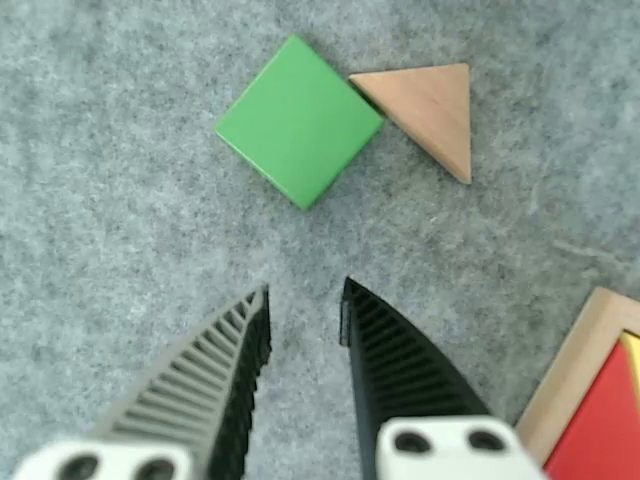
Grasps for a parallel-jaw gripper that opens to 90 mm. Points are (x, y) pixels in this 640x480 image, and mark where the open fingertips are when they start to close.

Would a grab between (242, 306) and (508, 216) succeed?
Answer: No

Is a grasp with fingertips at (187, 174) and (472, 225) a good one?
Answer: No

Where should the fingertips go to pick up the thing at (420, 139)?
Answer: [[196, 150], [488, 79]]

